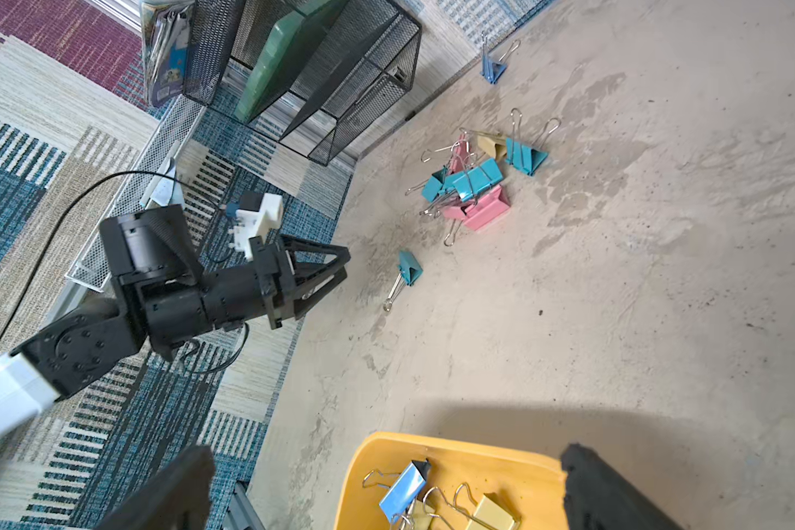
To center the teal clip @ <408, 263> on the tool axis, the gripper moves 2.7 centimeters to the right and 13.7 centimeters down.
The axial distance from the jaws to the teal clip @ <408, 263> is 38.4 centimeters.
